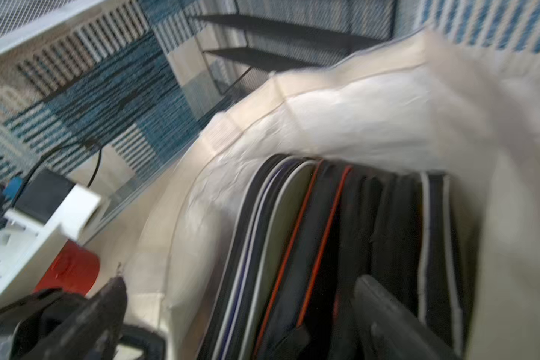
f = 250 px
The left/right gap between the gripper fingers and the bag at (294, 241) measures 0.048 m right.
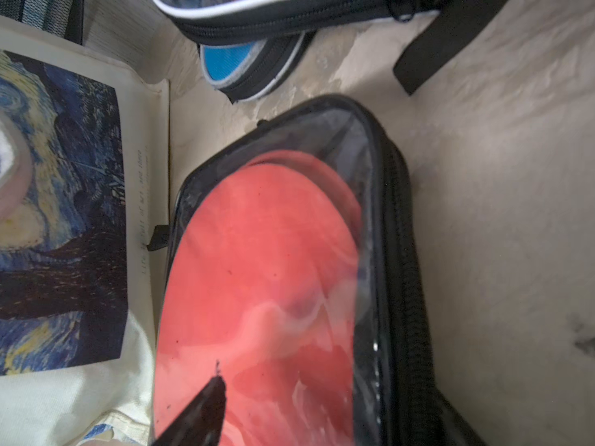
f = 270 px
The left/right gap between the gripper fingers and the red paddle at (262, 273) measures 0.025 m left.
